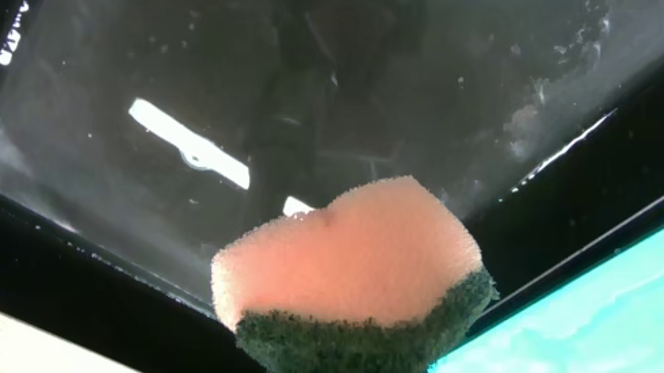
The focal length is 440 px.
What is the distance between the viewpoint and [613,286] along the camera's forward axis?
0.202m

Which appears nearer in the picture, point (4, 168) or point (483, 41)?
point (483, 41)

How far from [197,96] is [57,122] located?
5.5 centimetres

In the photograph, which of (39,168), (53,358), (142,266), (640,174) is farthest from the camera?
(53,358)

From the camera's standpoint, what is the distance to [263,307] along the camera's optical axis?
0.075 metres

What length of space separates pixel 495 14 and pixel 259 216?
0.389ft

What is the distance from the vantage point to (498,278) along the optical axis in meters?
0.164

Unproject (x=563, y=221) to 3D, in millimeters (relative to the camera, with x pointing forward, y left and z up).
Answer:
(151, -82, -13)

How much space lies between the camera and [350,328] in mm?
69

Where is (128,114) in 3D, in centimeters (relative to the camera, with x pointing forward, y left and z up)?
(16.6, 7.5, 2.6)

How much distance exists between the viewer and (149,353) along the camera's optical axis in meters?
0.194

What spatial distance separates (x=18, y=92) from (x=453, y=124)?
0.157m

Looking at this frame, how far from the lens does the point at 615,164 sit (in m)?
0.146

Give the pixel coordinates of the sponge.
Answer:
[348,270]

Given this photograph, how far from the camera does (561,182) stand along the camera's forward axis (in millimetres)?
160

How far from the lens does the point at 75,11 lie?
14.6 cm

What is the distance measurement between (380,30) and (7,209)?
0.556 ft

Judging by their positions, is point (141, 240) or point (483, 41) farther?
point (141, 240)
